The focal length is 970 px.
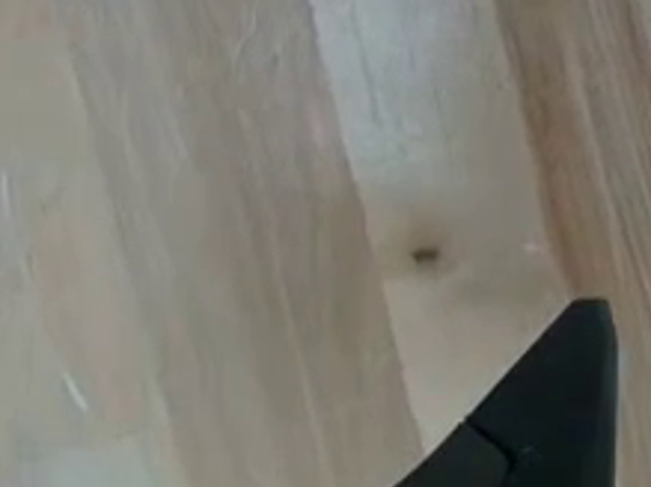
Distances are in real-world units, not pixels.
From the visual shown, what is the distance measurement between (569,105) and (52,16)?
92 millimetres

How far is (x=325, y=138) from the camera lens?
0.176 meters

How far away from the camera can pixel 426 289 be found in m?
0.176

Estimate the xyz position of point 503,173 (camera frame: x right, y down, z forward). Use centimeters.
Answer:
(3.1, -1.2, 16.9)

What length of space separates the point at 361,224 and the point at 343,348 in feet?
0.075

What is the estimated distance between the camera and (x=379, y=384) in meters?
0.180

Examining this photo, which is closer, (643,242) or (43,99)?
(643,242)

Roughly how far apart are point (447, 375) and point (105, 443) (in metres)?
0.064

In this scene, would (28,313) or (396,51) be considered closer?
(396,51)

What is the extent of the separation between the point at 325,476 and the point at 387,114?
67 millimetres

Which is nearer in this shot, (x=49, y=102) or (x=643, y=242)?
(x=643, y=242)

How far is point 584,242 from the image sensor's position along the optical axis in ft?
0.551

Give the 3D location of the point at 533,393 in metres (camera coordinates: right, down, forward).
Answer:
(0.017, 0.012, 0.080)

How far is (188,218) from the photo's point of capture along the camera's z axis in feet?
0.602

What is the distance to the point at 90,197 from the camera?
0.187m

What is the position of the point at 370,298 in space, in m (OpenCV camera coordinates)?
(0.009, 0.010, 0.178)

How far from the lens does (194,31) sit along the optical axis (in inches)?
7.02

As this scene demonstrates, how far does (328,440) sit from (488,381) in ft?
0.103

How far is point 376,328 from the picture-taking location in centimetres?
17.9

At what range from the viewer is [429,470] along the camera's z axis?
0.226 feet
